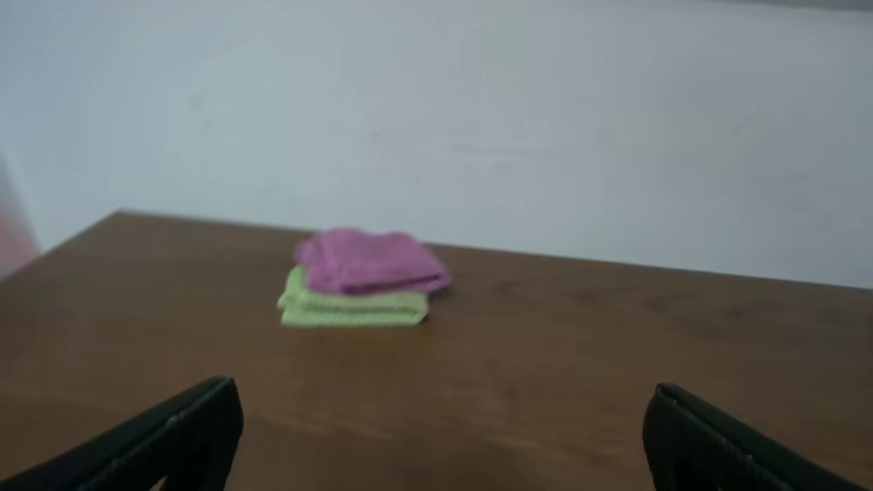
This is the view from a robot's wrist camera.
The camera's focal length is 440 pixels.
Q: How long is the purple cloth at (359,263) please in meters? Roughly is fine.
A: 0.16 metres.
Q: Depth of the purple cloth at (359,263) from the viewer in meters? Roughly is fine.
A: 0.49 metres.
